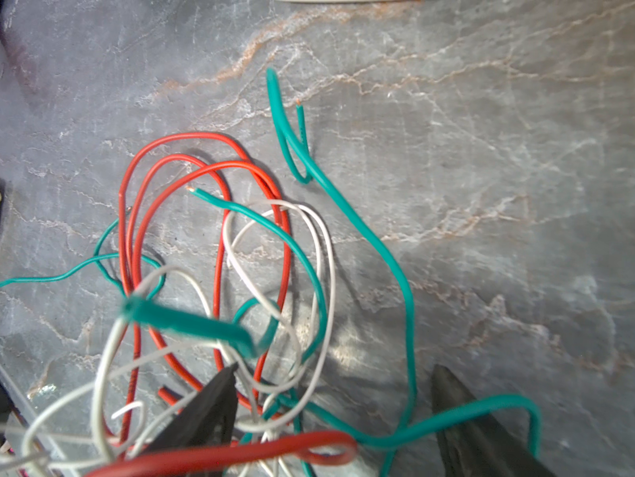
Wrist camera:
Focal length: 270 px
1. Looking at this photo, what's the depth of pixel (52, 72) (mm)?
246 millimetres
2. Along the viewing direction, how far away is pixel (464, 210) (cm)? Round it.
9 centimetres
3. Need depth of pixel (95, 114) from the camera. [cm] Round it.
21 centimetres
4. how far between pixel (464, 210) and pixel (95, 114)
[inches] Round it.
10 inches
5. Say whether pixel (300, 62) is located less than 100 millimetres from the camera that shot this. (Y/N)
N
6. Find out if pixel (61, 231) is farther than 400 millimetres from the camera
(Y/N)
N
